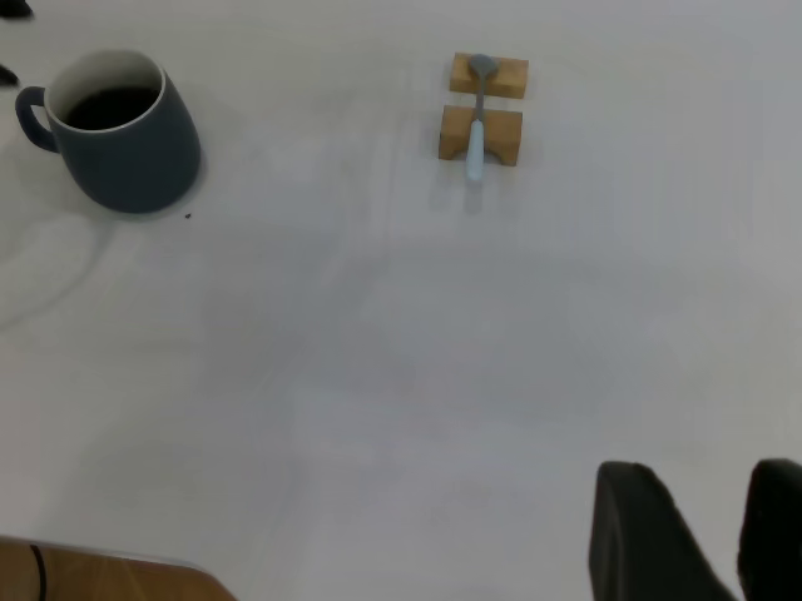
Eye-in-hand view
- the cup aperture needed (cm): 8.9
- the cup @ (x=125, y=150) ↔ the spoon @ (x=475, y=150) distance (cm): 23.8
